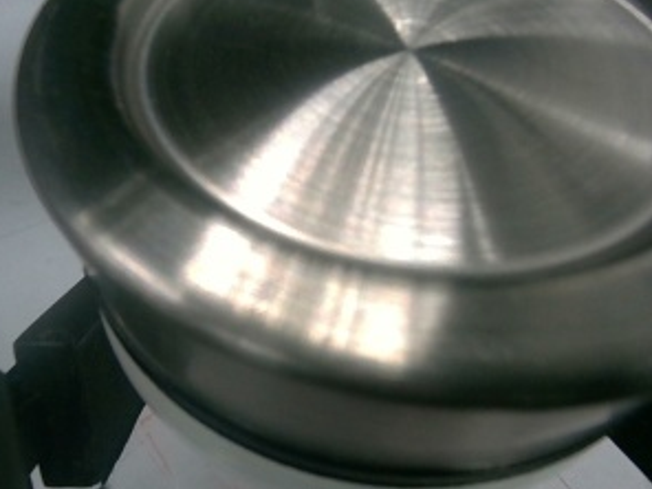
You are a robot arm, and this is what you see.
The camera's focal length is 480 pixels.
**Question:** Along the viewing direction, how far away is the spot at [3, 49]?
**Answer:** 12.3 inches, roughly.

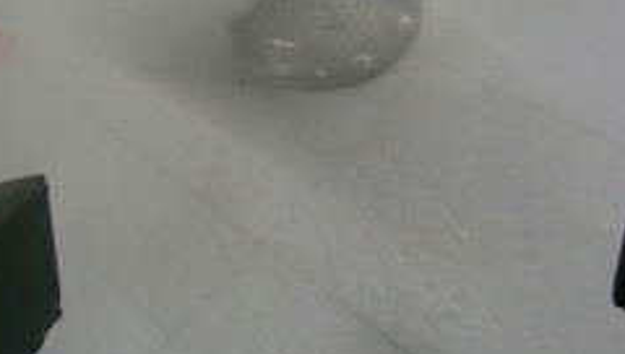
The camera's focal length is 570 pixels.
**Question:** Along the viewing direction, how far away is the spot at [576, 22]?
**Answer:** 8.3 inches, roughly.

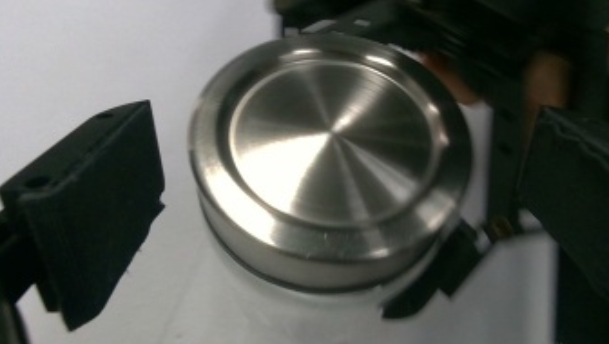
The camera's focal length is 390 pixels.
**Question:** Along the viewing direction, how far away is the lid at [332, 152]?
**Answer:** 4.7 inches, roughly.

